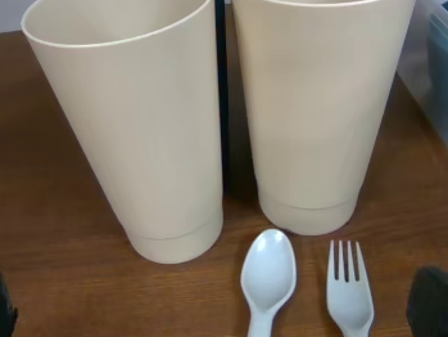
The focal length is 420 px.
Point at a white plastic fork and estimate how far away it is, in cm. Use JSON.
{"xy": [348, 290], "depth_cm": 24.5}
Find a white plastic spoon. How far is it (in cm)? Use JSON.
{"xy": [268, 270], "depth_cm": 25.7}
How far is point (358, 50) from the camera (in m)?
0.183
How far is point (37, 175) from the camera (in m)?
0.361
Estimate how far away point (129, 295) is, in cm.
26.4
